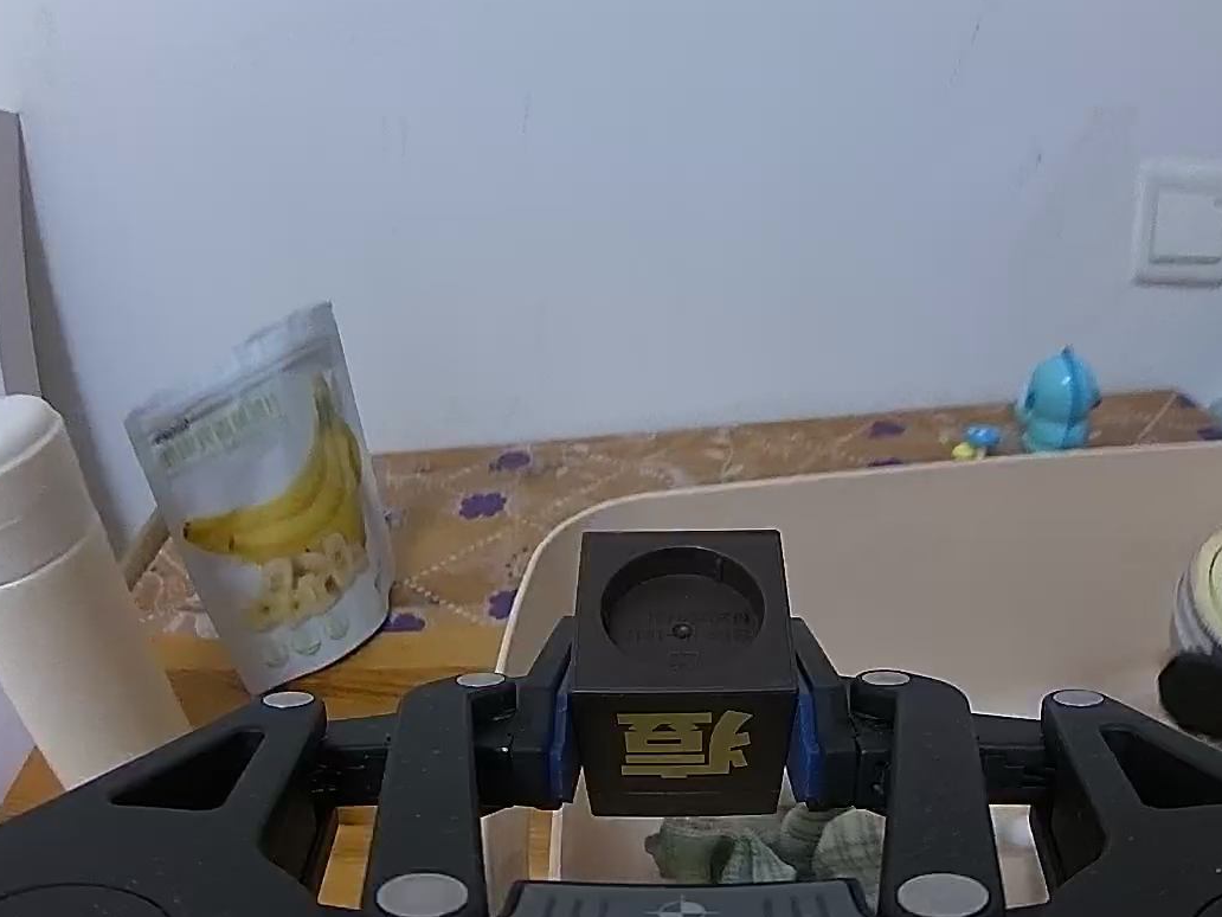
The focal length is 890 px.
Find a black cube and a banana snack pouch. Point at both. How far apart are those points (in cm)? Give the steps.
Black cube: at (683, 696), depth ≈ 11.2 cm
Banana snack pouch: at (272, 506), depth ≈ 36.2 cm
Difference across the image ≈ 18.1 cm
Depth difference = 36.2 - 11.2 = 25.0 cm
Total distance = sqrt(difference across the image^2 + depth difference^2) = sqrt(18.1^2 + 25.0^2) = 30.9 cm
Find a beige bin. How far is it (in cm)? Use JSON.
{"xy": [924, 506], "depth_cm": 29.8}
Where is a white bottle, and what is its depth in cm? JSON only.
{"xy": [24, 565], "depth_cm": 22.3}
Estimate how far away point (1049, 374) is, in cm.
51.0
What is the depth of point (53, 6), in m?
0.424
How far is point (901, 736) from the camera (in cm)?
8.9
